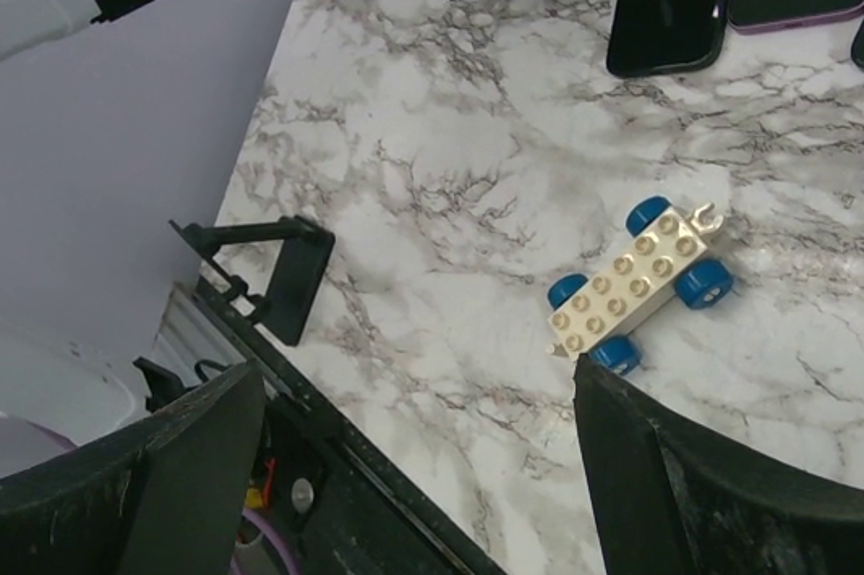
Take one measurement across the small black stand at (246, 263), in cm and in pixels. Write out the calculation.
True size: about 12.1 cm
Opposite edges: (184, 241), (317, 289)
Apparent size = sqrt((317 - 184)^2 + (289 - 241)^2) = 141 px
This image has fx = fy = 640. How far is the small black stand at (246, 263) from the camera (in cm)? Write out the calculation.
Distance from the camera = focal length * true size / apparent size = 640 * 12.1 / 141 = 54.9 cm
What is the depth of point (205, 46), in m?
0.706
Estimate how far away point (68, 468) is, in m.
0.086
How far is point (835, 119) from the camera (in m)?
0.308
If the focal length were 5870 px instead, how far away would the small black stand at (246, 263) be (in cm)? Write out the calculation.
Distance from the camera = focal length * true size / apparent size = 5870 * 12.1 / 141 = 503.7 cm
